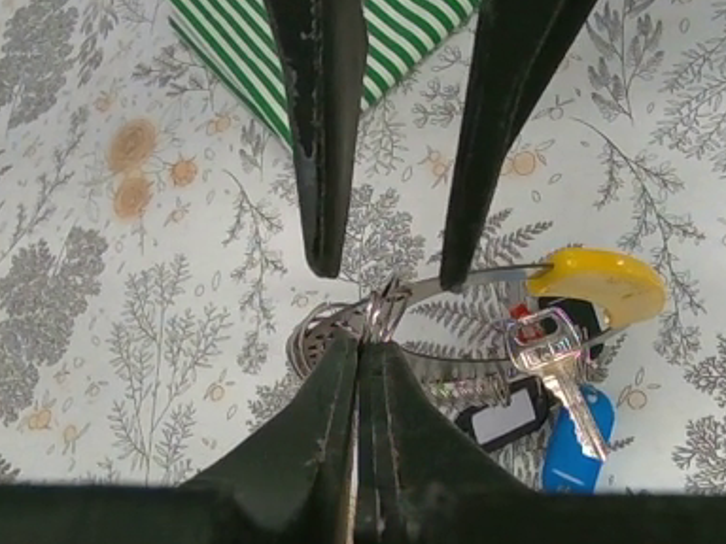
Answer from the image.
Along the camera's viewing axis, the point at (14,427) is 428 millimeters out.
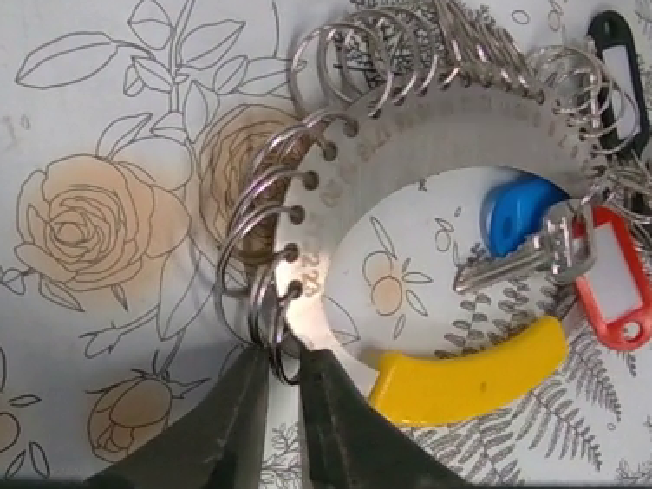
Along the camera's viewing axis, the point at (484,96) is 175 millimeters out.
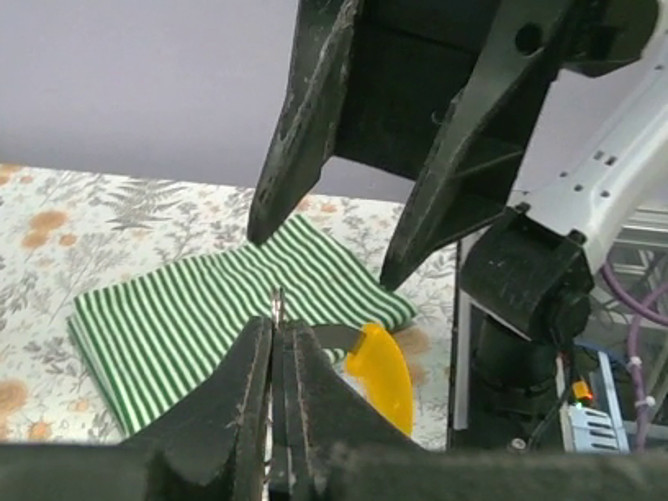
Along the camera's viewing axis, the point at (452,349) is 584 millimeters out.
